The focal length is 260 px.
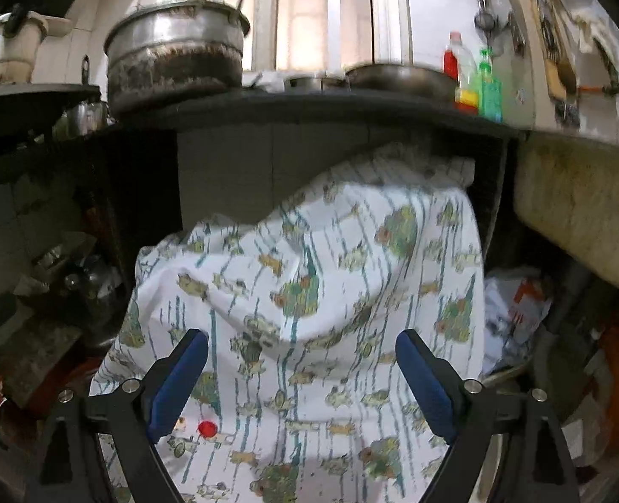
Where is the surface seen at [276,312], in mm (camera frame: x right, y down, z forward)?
(-38, 70, 295)

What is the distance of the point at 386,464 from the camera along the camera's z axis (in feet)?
0.901

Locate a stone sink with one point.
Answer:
[579, 211]

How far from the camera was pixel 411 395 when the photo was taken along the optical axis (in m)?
0.371

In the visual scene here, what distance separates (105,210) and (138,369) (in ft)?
1.196

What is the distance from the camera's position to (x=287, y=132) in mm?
630

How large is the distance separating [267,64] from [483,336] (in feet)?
2.962

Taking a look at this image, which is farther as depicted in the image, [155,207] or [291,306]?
[155,207]

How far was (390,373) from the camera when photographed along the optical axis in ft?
1.257

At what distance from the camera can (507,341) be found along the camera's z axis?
417 millimetres

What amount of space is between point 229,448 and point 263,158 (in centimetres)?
65.5

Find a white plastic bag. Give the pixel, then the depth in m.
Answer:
(511, 309), 0.417 m

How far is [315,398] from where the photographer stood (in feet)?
1.154

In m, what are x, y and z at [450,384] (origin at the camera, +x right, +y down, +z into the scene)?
(0.048, 0.044, 0.070)

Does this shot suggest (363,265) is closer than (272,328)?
No

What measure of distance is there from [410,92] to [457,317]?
406 mm

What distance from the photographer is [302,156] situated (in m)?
0.654

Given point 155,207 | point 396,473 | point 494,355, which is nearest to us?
point 396,473

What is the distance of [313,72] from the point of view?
64.9cm
